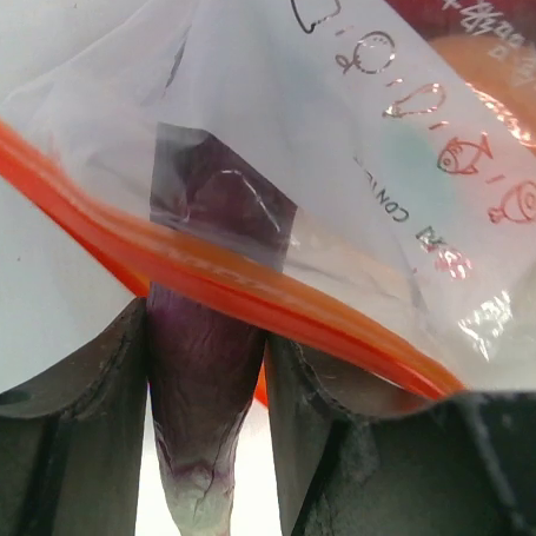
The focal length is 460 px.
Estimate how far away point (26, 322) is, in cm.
18.7
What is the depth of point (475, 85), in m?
0.106
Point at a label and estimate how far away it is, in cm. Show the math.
Position in the image: (300, 71)
Edges: (305, 210), (428, 45)
Size in the image = √((428 - 305)² + (210 - 45)²) = 206 px
True size ≈ 4.7 cm
Depth = focal length · true size / size in the image = 460 · 4.7 / 206 = 10.5 cm
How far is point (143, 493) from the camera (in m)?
0.185
